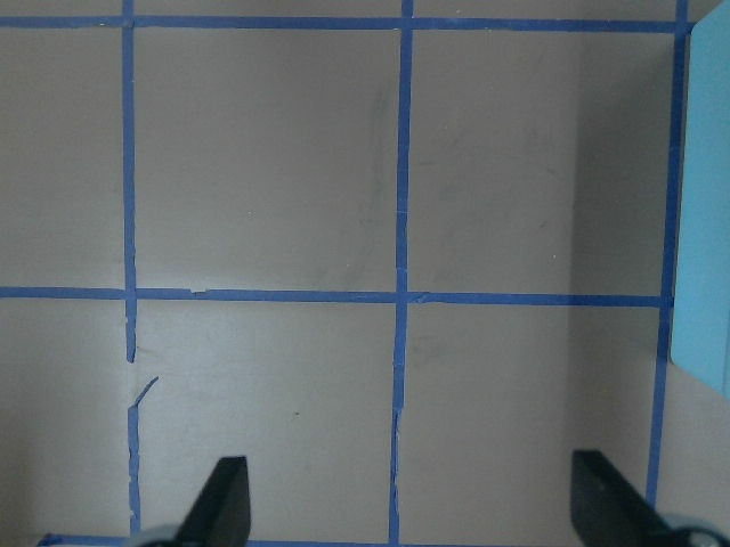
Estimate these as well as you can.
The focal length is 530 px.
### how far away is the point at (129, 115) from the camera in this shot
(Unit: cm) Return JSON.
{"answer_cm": 47.0}

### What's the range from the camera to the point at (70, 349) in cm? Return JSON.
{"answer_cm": 48.9}

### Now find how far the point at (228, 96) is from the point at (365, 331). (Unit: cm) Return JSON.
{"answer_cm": 24.4}

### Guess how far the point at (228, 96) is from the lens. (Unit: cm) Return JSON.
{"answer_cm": 46.7}

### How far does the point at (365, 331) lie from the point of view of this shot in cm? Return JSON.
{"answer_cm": 48.6}

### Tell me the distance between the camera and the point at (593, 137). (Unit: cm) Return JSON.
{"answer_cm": 46.9}

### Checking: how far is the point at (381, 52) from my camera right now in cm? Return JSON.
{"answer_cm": 46.3}

